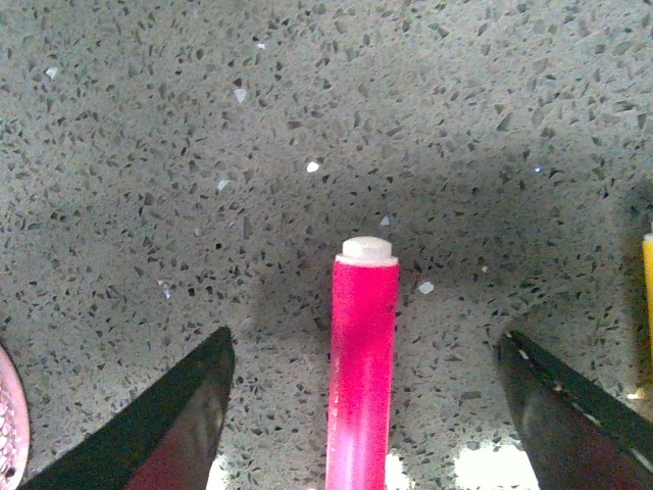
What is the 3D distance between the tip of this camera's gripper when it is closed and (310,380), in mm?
20

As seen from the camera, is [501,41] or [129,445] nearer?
[129,445]

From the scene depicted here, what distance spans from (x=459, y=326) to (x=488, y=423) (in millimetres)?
26

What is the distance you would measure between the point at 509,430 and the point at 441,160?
7.0 cm

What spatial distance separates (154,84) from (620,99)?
0.377 feet

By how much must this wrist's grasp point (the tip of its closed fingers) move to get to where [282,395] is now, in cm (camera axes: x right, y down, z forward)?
(-2.0, 1.7, 1.0)

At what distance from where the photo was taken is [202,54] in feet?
0.347

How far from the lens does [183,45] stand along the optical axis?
0.349 feet

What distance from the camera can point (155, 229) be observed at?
0.368ft

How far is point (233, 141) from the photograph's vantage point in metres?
0.107

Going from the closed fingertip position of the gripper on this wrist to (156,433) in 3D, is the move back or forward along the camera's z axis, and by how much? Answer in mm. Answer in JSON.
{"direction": "back", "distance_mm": 36}

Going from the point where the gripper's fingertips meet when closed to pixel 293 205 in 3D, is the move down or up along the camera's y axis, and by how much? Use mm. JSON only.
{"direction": "up", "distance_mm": 34}

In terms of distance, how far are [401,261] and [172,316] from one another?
6.5cm

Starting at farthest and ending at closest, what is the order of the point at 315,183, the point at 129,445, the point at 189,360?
the point at 315,183, the point at 189,360, the point at 129,445

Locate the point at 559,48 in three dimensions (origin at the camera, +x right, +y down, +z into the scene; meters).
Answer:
(0.054, -0.046, 0.093)

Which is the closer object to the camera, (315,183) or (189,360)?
(189,360)

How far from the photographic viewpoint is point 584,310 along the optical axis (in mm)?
97

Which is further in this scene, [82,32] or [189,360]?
[82,32]

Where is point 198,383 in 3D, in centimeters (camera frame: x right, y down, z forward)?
(-2.5, 2.6, 7.8)

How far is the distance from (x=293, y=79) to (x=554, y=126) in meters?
0.064

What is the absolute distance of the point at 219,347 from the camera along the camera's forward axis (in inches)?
3.55

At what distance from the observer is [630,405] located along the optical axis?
9.7 cm

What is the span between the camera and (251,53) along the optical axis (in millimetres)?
104

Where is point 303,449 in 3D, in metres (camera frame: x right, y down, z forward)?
(-0.006, 0.055, 0.111)

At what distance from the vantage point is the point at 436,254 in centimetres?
10.1

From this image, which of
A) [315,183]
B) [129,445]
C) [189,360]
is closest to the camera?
[129,445]

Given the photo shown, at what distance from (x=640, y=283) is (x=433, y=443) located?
2.50 inches
